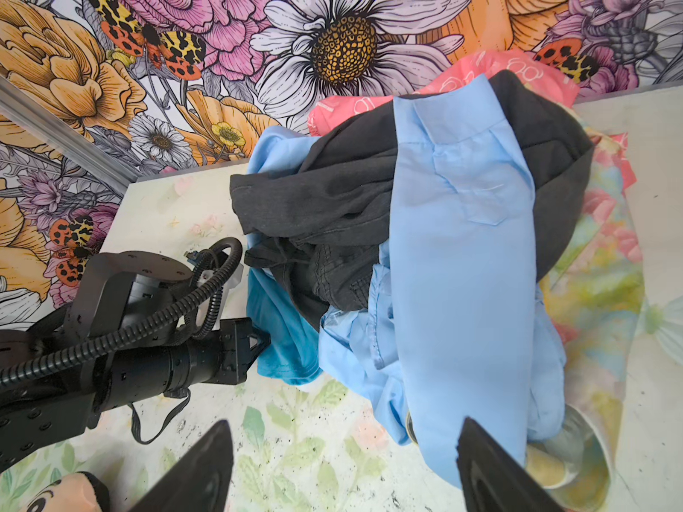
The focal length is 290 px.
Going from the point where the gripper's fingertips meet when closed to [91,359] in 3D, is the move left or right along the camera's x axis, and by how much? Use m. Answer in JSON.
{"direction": "left", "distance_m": 0.164}

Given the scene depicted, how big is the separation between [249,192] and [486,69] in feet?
1.022

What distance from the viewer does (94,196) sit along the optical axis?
0.696m

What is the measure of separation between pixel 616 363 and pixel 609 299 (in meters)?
0.071

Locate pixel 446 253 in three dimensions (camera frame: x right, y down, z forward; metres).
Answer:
(0.072, -0.001, 0.196)

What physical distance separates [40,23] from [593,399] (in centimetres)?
78.3

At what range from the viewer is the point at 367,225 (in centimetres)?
26.9

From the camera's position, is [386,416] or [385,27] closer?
[386,416]

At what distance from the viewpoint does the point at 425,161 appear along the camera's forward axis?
267 mm

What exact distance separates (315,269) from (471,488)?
28.2 cm

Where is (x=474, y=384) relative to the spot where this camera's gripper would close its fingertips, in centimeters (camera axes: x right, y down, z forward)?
(7.7, 1.5, 7.0)

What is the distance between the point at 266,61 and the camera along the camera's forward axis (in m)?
0.454

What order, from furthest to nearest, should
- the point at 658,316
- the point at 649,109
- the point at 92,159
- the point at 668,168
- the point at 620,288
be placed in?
the point at 92,159
the point at 649,109
the point at 668,168
the point at 658,316
the point at 620,288

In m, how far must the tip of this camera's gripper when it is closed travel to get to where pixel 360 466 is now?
0.280

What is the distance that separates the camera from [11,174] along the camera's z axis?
0.568m

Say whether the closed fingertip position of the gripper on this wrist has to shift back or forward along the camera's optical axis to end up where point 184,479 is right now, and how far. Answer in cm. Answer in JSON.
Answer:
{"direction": "back", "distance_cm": 2.6}

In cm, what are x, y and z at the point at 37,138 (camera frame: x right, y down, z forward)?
(-62.2, -22.6, 60.5)

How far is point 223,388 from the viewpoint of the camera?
0.411m

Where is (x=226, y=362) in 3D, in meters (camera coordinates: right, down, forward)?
(-0.126, 0.109, 0.310)

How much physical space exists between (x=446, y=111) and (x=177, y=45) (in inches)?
16.71

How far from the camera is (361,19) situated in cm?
38.7

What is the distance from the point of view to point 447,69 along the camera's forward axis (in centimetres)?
42.3

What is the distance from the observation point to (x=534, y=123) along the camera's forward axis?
0.286 meters

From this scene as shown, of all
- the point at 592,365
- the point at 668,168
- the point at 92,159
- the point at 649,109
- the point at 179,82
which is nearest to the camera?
the point at 592,365

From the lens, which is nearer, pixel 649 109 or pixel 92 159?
pixel 649 109

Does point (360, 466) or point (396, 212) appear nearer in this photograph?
point (396, 212)

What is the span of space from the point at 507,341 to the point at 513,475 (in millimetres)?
111
